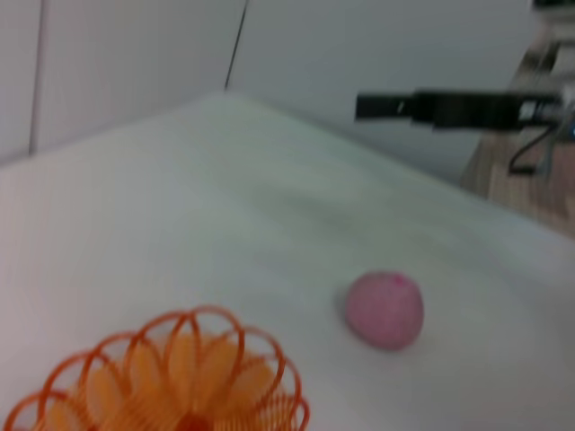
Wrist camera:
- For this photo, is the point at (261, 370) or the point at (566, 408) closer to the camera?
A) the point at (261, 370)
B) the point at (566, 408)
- A)
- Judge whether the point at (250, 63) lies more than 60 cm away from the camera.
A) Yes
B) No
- A)
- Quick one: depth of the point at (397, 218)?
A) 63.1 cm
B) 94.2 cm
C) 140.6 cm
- A)
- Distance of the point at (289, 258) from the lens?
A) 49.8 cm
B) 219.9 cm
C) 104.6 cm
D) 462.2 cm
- A)
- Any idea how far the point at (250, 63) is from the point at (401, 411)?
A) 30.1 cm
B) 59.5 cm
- B)
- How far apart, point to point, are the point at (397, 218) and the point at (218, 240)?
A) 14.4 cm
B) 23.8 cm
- B)
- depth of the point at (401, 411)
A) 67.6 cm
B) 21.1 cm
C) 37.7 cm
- C)
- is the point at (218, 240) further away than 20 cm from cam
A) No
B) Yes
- B)
